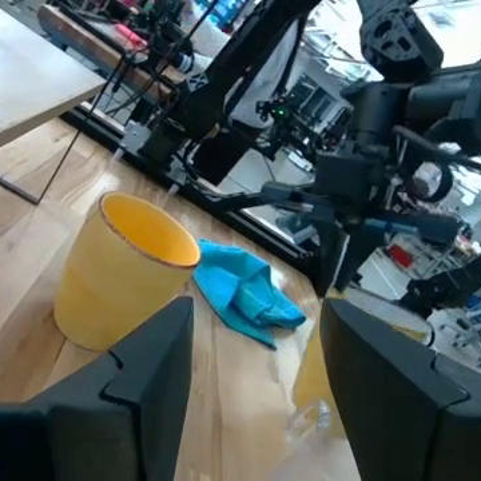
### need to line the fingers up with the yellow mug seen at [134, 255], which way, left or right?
Left.

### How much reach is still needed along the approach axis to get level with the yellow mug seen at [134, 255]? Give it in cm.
17.5 centimeters.

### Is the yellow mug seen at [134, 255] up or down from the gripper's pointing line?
Down.

